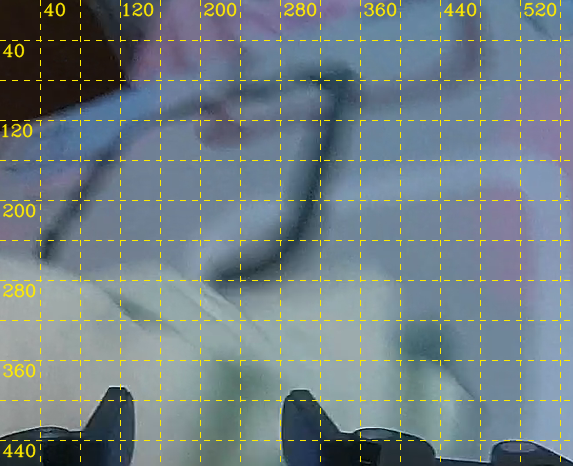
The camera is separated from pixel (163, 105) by 57.4 centimetres.
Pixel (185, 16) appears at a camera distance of 108.0 centimetres.
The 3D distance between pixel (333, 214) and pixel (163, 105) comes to 27.6 centimetres.
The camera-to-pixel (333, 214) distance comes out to 35.6 centimetres.
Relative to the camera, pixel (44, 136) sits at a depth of 64.2 centimetres.
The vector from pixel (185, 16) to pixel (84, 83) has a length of 114.4 centimetres.
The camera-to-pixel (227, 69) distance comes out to 58.3 centimetres.
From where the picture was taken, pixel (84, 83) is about 209.8 centimetres away.
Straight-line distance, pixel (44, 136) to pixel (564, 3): 50.8 centimetres.
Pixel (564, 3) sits 44.4 centimetres from the camera.
